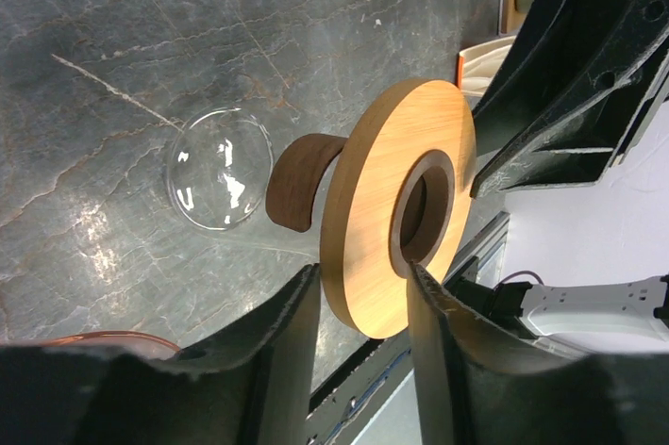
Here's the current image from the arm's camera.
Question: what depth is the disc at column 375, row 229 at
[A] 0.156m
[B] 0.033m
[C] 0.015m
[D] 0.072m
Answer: A

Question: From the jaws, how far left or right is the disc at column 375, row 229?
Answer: 0.005m to the right.

